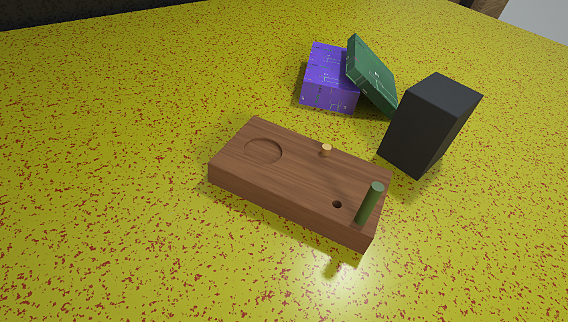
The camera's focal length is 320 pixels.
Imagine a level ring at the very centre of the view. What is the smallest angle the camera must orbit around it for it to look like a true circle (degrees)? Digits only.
46
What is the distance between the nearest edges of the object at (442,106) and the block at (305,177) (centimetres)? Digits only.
4.3
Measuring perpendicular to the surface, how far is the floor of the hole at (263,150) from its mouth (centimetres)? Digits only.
0.3
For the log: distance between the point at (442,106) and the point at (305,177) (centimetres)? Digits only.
15.6
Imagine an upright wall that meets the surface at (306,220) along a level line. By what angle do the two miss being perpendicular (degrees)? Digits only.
90
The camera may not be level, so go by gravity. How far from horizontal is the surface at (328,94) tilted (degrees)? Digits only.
90
